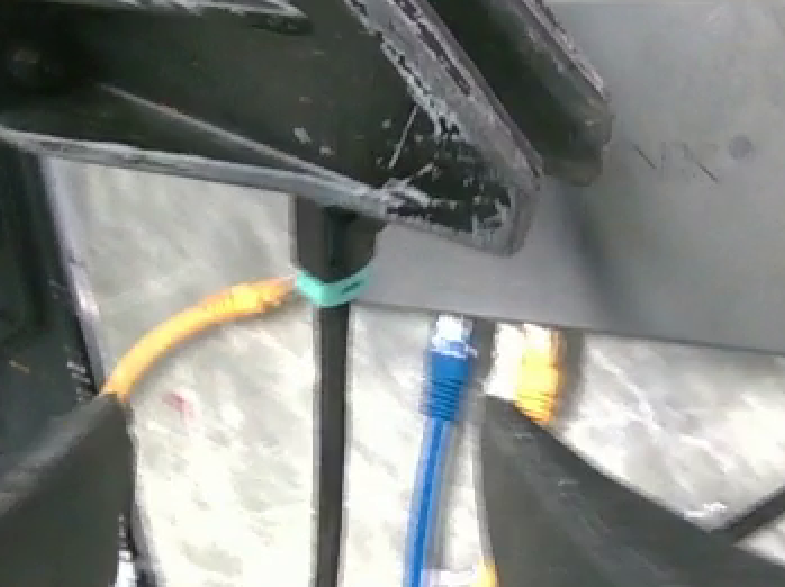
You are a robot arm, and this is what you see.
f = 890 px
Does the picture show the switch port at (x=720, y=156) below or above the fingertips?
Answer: above
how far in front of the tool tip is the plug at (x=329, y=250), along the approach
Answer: 1.2 centimetres
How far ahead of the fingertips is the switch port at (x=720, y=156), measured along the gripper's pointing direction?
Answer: 10.4 centimetres
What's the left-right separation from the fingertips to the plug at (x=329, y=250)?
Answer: right by 0.5 centimetres
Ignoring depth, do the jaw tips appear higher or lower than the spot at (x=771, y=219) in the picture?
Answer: lower
